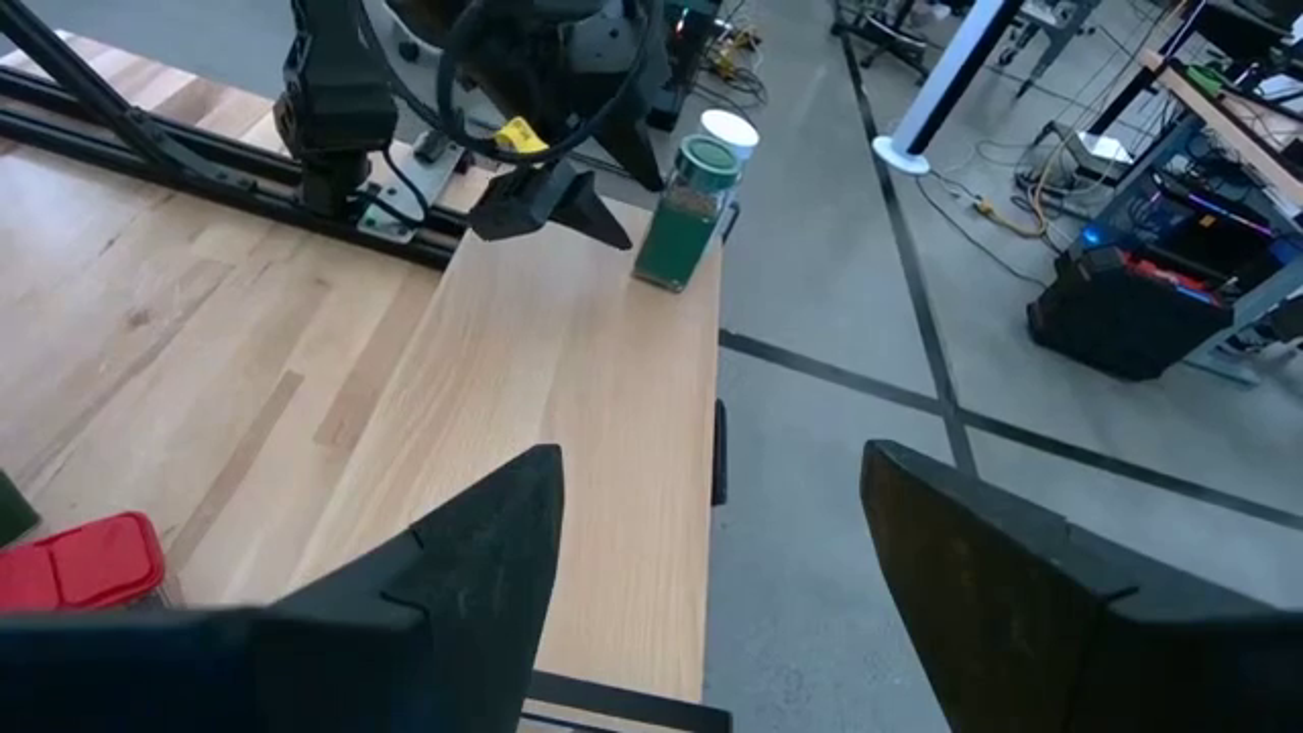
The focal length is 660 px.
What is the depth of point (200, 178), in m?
0.603
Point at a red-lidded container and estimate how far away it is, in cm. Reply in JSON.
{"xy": [96, 567], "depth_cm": 32.9}
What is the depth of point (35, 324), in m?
0.485
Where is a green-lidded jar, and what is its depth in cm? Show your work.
Pixel: (707, 165)
Endpoints: (661, 286), (716, 142)
Apparent span = √((716 − 661)² + (286 − 142)²) = 154 px
Real span ≈ 11.1 cm
Distance = focal length × real span ÷ apparent span = 660 × 11.1 ÷ 154 = 47.6 cm
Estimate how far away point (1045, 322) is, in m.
2.402
